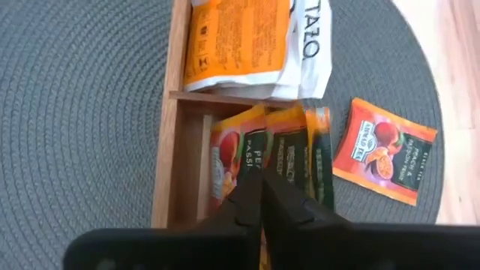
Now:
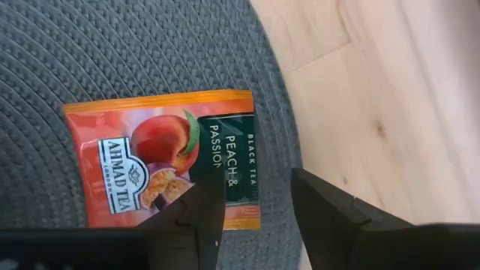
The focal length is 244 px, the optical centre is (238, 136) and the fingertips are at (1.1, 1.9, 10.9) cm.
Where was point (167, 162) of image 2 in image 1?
[386, 145]
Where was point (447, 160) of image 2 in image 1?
out of view
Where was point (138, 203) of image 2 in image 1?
[364, 158]
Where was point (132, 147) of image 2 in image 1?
[374, 130]
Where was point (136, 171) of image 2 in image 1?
[371, 142]
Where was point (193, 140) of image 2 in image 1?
[400, 142]
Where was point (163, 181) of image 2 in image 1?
[380, 153]
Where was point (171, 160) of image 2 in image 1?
[388, 145]
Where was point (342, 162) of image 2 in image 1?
[460, 187]
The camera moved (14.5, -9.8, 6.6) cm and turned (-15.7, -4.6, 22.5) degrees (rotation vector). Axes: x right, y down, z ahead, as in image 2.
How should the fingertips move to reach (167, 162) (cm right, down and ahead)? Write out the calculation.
In image 1: (386, 145)
Lens distortion: small
Without the rotation = (386, 145) rotated by (15.7, 4.6, -22.5) degrees = (402, 8)
Disparity in x = 402 − 167 = 235 px
Pixels from centre = 402 − 238 = 164 px
Depth = (focal length × move right − pixels from centre × move ahead) / disparity = (244 × 14.5 − 164 × 6.6) / 235 = (3538 − 1082.4) / 235 = 2455.6 / 235 = 10.4 cm
Right of the camera = (x − centre x) × depth / focal length = (167 − 238) × 10.4 / 244 = -3.0 cm
Down from the camera = (y − centre y) × depth / focal length = (162 − 136) × 10.4 / 244 = 1.1 cm
From the fingertips = (right, down, depth) − fingertips = (-3.0, 1.1, 10.4) − (1.1, 1.9, 10.9) = (-4.1, -0.8, -0.5) cm
Between the fingers? maybe
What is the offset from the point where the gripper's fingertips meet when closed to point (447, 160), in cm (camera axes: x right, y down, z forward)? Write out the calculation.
In image 1: out of view, so can't triangulate
Depth by eye ≈ 12.0 cm
Right of the camera ≈ 10.5 cm
Down from the camera ≈ 1.2 cm
From the fingertips = (right, down, depth) − fingertips = (10.5, 1.2, 12.0) − (1.1, 1.9, 10.9) = (9.4, -0.7, 1.1) cm
Between the fingers? no
